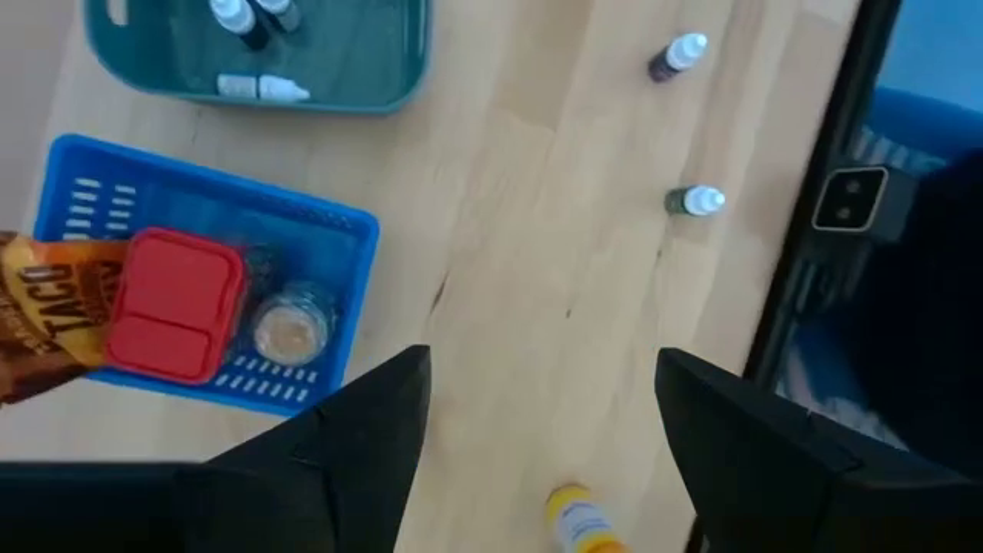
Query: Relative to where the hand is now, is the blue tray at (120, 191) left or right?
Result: left
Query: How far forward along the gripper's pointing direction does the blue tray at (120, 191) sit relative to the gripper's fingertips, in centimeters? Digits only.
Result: 16.9
